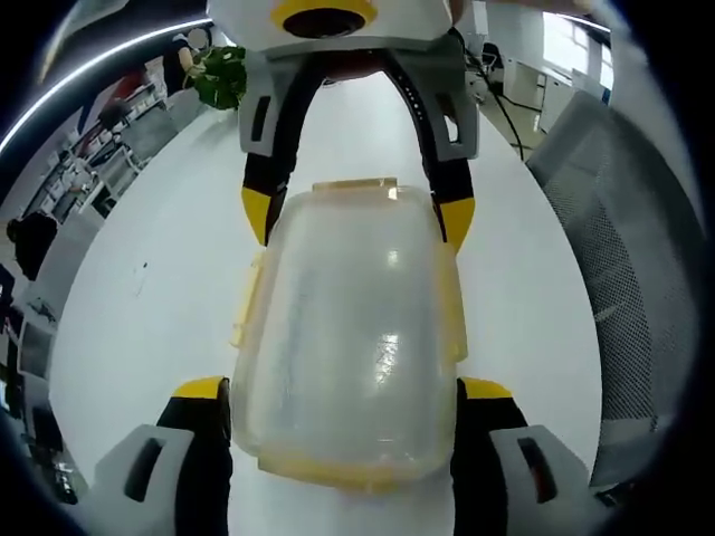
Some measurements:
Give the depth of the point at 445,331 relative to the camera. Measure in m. It's roughly 0.132 metres from the lens.
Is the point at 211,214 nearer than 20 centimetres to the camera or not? No.
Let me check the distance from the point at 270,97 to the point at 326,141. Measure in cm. About 28.7 centimetres, straight-line.
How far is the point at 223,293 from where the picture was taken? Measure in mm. Looks like 219 millimetres.
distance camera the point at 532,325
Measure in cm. Estimated at 15.3 centimetres.
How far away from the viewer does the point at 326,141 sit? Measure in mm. Its depth is about 350 millimetres.
